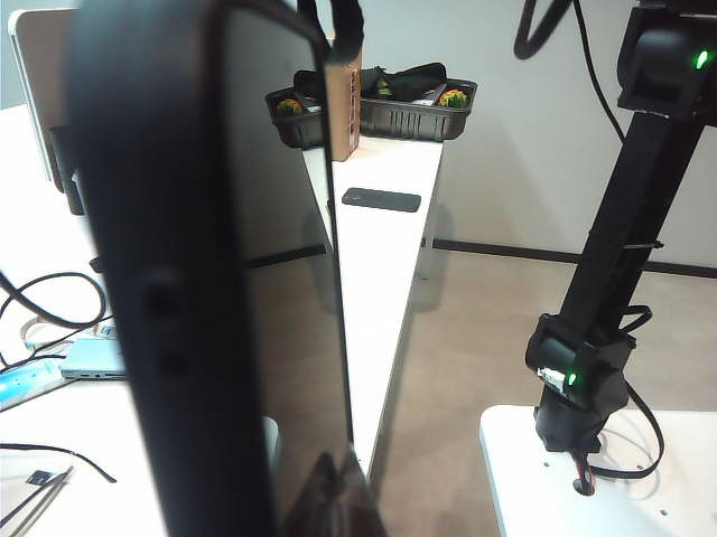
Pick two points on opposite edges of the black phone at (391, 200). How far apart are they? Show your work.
True size ≈ 16.3 cm
Opposite edges: (344, 195), (419, 204)
Apparent size = sqrt((419 - 344)^2 + (204 - 195)^2) = 76 px
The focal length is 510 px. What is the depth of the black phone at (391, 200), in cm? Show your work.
Distance = focal length * true size / apparent size = 510 * 16.3 / 76 = 109.4 cm
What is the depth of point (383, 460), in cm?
138.0
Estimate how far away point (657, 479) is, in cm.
50.5
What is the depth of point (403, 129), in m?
1.50
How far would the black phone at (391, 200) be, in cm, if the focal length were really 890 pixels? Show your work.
Distance = focal length * true size / apparent size = 890 * 16.3 / 76 = 190.9 cm
